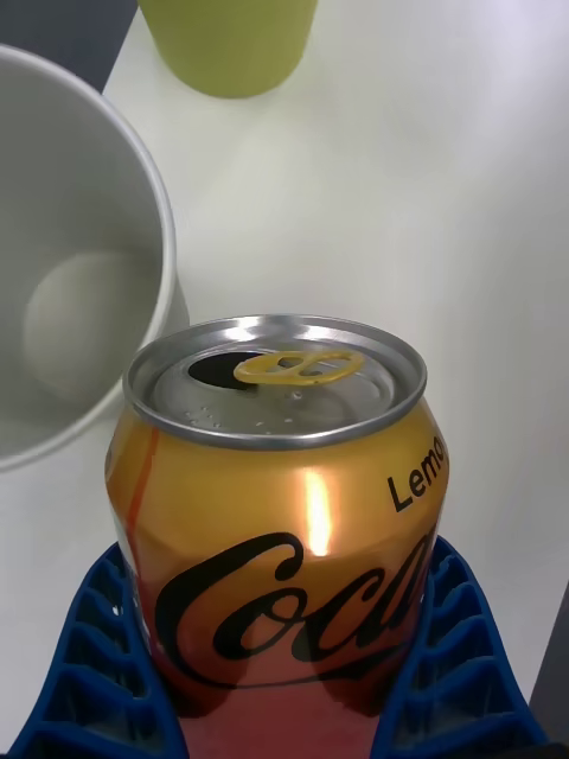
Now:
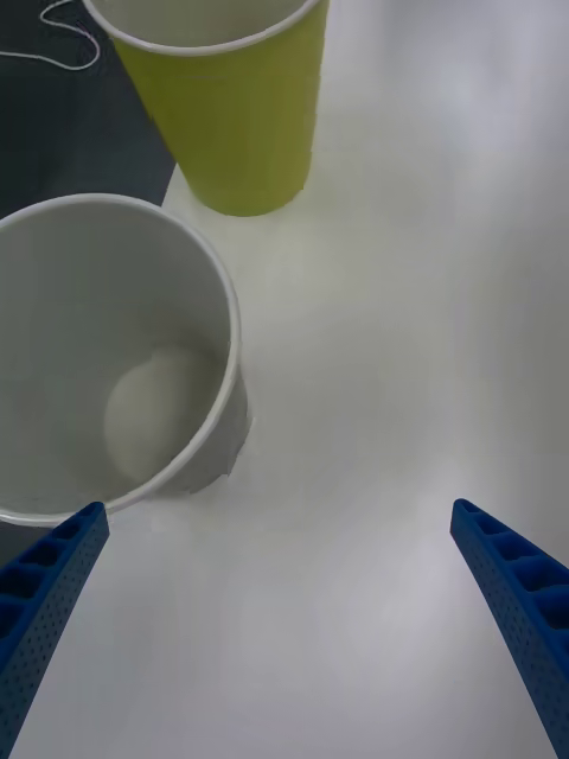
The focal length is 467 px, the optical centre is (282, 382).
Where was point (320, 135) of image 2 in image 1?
[323, 7]
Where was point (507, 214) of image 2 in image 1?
[509, 160]
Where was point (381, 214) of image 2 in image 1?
[373, 129]
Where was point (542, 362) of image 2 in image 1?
[500, 335]
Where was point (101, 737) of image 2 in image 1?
out of view
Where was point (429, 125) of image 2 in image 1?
[453, 25]
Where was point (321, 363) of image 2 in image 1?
[274, 295]
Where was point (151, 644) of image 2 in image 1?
[53, 557]
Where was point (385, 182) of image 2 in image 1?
[386, 89]
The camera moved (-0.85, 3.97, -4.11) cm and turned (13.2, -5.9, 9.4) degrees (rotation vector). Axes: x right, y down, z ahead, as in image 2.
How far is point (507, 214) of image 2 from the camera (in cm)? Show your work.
Same point in image 1: (509, 160)
Lens distortion: small
With the camera's turn undone = (509, 160) rotated by (-13.2, 5.9, -9.4) degrees = (518, 237)
Shift in y = 237 - 214 = 23 px
Pixels from centre = 237 - 382 = -145 px
Depth = (focal length * move down - pixels from centre * move ahead) / shift = (467 * 3.97 - (-145) * (-4.11)) / 23 = (1853.99 - 595.95) / 23 = 1258.04 / 23 = 54.7 cm
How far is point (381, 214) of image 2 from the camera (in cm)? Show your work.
Same point in image 1: (373, 129)
Lens distortion: small
With the camera's turn undone = (373, 129) rotated by (-13.2, 5.9, -9.4) degrees = (382, 237)
Shift in y = 237 - 214 = 23 px
Pixels from centre = 237 - 382 = -145 px
Depth = (focal length * move down - pixels from centre * move ahead) / shift = (467 * 3.97 - (-145) * (-4.11)) / 23 = (1853.99 - 595.95) / 23 = 1258.04 / 23 = 54.7 cm
